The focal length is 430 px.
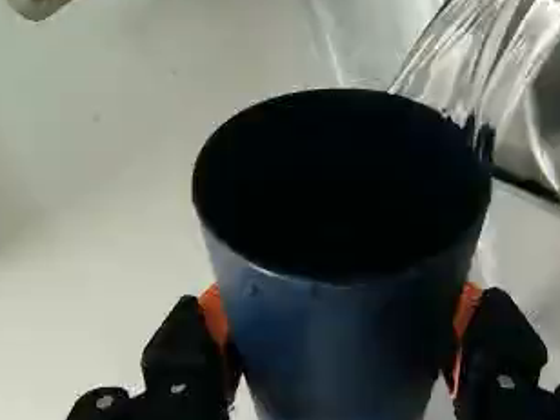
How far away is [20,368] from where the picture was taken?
46.8cm

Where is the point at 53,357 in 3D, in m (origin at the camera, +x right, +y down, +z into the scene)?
(-0.222, 0.146, 0.470)

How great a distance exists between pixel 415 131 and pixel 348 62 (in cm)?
26.5

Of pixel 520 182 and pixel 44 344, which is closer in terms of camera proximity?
pixel 520 182

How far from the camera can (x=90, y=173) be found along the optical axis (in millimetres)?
409

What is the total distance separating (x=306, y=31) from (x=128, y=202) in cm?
22.6

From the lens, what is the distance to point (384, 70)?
38.2cm

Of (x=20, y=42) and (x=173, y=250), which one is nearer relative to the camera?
(x=20, y=42)

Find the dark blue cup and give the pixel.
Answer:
(350, 360)

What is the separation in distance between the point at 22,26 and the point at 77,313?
0.858ft

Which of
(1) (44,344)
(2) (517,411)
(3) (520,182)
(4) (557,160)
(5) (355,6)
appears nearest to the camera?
(2) (517,411)

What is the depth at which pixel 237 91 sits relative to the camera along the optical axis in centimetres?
40.1

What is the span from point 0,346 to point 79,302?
83mm

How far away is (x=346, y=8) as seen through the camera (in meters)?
0.362

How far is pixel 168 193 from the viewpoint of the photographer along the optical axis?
1.397ft

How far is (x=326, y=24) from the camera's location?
368mm

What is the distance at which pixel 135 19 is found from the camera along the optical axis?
1.211 feet

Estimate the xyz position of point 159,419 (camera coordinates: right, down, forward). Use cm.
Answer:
(-3.1, 5.5, 12.2)
